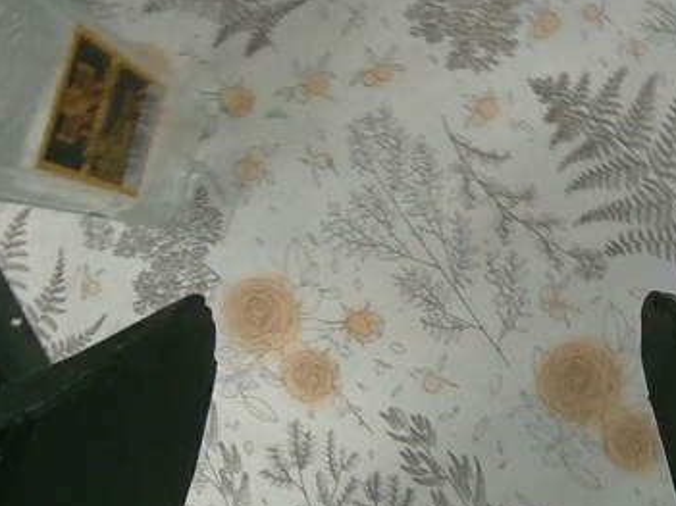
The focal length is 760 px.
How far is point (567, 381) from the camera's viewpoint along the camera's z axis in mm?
390

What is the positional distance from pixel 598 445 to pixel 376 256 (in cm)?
15.3

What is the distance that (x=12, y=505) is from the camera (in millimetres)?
84

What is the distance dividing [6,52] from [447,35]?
24.7 cm

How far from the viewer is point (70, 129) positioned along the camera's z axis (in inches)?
10.30

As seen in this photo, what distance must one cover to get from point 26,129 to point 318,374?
213 mm

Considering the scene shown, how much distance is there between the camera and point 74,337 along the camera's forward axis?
0.423 m

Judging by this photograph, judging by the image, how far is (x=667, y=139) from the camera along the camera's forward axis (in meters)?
0.389

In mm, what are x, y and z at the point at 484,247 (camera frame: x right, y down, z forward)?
(79, -3, 399)

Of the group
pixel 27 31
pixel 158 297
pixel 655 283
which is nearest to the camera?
pixel 27 31

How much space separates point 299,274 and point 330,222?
0.106 ft

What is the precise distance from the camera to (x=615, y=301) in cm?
38.9

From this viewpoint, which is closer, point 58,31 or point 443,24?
point 58,31

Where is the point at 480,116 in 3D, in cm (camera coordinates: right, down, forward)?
(7.8, -7.5, 40.2)

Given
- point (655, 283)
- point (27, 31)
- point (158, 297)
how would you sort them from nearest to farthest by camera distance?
point (27, 31) < point (655, 283) < point (158, 297)

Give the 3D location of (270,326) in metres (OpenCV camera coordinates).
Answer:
(-0.035, 0.038, 0.411)

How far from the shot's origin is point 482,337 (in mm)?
397

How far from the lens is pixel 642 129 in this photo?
1.284 ft

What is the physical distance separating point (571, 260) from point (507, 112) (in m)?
0.087

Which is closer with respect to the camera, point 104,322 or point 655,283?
point 655,283

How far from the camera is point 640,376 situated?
385 mm

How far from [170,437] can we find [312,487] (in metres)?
0.290

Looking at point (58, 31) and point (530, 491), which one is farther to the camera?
point (530, 491)
